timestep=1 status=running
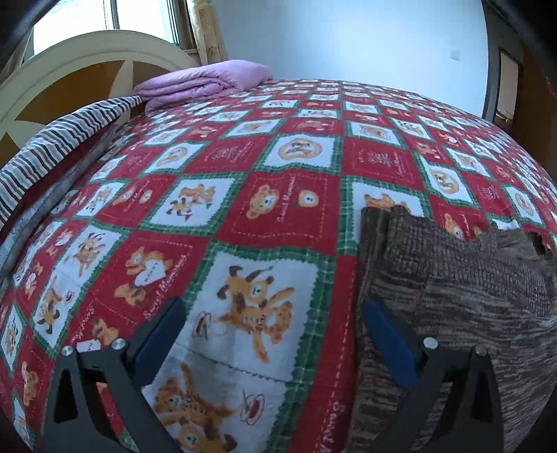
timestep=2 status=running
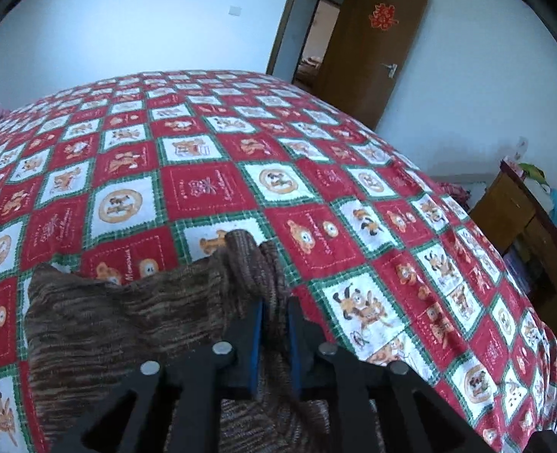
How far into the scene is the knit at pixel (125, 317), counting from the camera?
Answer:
Approximately 11.8 cm.
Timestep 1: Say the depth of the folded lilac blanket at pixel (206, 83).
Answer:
That's 58.5 cm.
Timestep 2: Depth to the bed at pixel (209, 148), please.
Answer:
The camera is 31.3 cm from the bed at pixel (209, 148).
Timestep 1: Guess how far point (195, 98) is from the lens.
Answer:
The camera is 62.0 cm from point (195, 98).
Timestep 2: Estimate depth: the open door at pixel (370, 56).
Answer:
Somewhere near 174.0 cm.
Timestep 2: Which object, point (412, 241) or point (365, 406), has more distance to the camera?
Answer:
Point (412, 241) is more distant.
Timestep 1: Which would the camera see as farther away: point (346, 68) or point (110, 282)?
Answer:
It would be point (346, 68).
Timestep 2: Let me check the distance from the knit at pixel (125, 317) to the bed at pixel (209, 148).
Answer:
It's about 25.8 cm.
